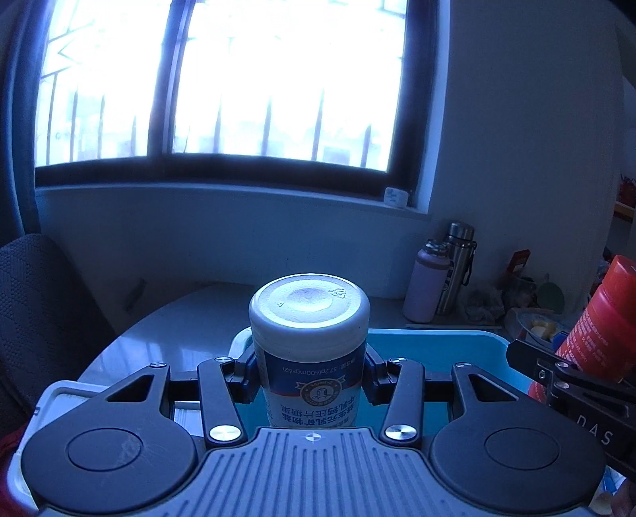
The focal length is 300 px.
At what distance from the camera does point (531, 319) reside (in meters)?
0.564

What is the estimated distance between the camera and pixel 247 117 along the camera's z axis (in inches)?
29.15

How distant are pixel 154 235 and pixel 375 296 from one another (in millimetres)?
590

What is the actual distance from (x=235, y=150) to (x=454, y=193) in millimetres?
600

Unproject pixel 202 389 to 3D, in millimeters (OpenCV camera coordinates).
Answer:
(-33, 34, 81)

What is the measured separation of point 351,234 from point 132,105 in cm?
78.2

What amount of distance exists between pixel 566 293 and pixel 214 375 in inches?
42.99

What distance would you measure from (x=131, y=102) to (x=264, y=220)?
0.615 metres

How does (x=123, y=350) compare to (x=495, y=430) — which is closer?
(x=495, y=430)

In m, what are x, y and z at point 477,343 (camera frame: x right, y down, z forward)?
(0.185, 0.076, 0.297)

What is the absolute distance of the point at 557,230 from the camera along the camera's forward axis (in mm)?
659

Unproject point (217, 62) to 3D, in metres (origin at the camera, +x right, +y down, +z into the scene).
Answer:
(-0.274, -0.606, 0.658)

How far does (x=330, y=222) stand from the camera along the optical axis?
678 millimetres

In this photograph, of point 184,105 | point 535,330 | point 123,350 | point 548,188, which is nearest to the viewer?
point 123,350

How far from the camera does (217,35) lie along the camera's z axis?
618mm

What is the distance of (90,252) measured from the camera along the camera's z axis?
0.693m

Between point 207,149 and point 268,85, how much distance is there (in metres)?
0.255

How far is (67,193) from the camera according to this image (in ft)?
2.024

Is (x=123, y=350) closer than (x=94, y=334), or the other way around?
(x=123, y=350)

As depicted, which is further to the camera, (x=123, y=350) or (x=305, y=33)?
(x=305, y=33)

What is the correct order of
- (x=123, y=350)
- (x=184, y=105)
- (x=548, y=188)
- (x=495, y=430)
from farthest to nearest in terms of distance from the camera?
(x=184, y=105), (x=548, y=188), (x=123, y=350), (x=495, y=430)

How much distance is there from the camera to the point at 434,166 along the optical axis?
62.9 centimetres

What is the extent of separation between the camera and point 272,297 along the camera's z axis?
108 millimetres
